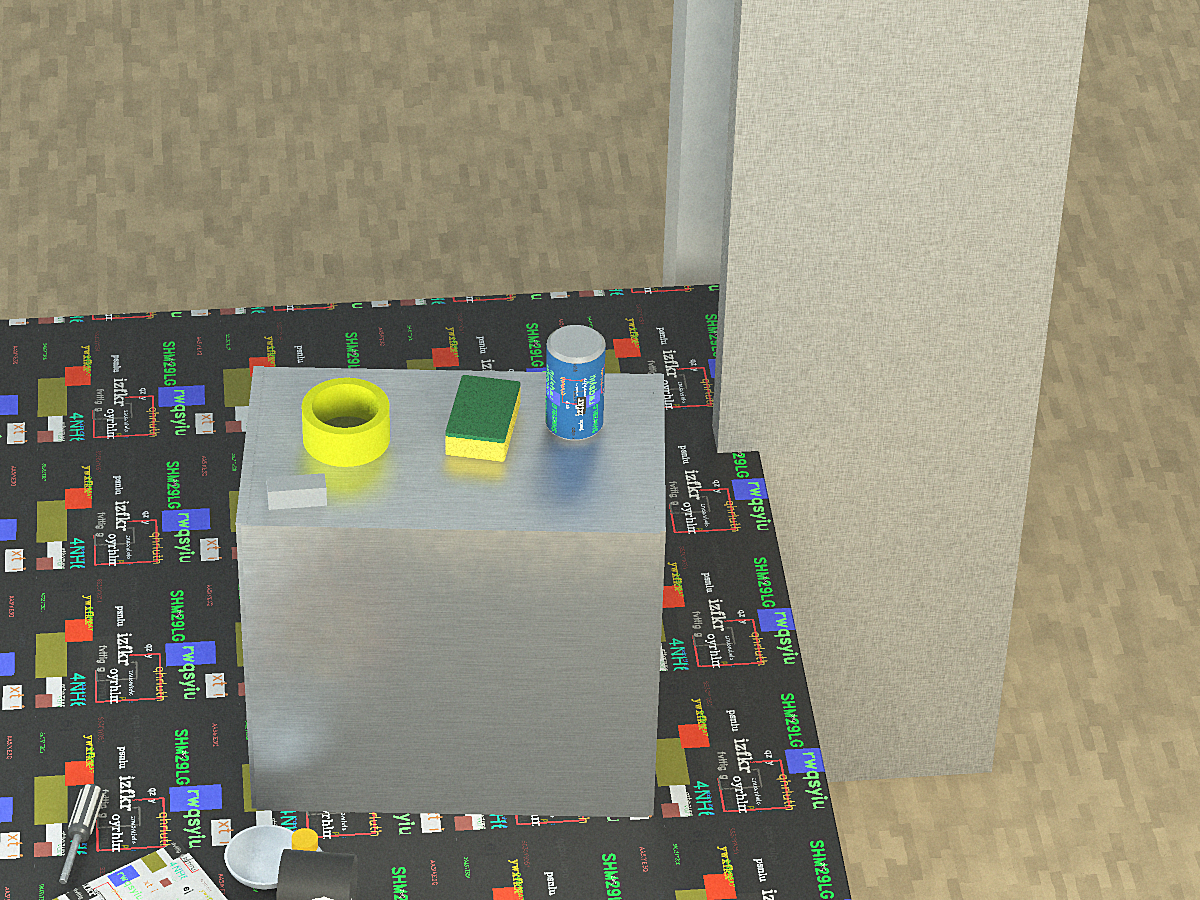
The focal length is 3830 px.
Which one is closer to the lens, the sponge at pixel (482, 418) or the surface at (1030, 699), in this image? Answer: sponge at pixel (482, 418)
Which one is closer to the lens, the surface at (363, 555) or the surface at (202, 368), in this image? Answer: surface at (363, 555)
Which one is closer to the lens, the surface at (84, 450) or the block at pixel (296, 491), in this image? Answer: block at pixel (296, 491)
